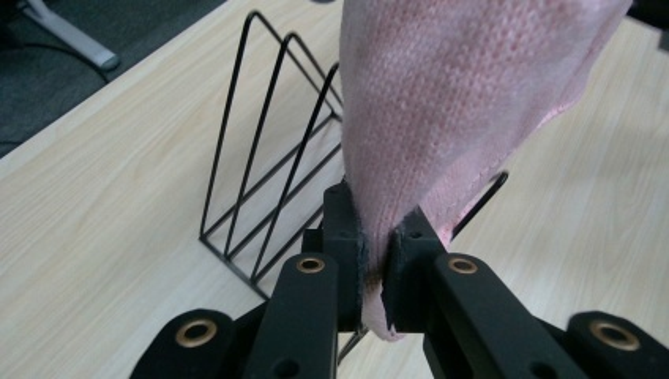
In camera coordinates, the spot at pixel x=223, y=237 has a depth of 32 cm.
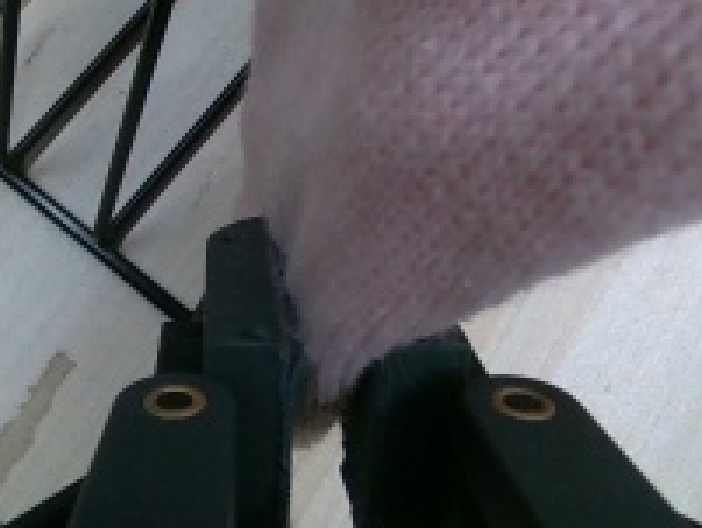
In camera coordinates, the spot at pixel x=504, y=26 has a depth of 6 cm.
